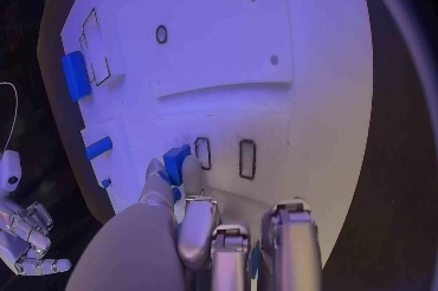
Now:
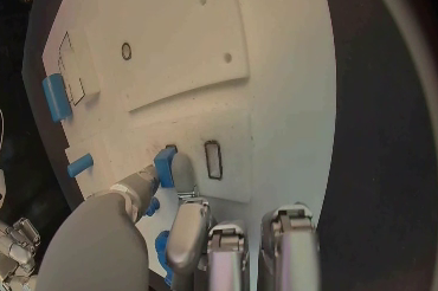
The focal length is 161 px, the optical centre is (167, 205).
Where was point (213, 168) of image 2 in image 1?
[245, 167]
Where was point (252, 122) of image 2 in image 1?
[290, 127]
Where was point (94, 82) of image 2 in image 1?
[120, 63]
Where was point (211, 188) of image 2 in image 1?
[240, 187]
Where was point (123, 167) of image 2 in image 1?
[145, 154]
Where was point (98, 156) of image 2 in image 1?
[118, 140]
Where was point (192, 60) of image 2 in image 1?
[236, 55]
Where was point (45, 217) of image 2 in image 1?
[54, 196]
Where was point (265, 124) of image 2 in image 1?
[302, 132]
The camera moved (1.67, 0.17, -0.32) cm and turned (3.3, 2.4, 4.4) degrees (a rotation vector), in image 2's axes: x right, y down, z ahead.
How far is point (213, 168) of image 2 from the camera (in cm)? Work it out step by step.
Match in image 1: (245, 167)
Lens distortion: too large to triangulate
Estimated depth ≈ 11.2 cm
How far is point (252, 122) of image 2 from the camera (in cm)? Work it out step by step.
Match in image 1: (290, 127)
Lens distortion: too large to triangulate
Estimated depth ≈ 8.7 cm
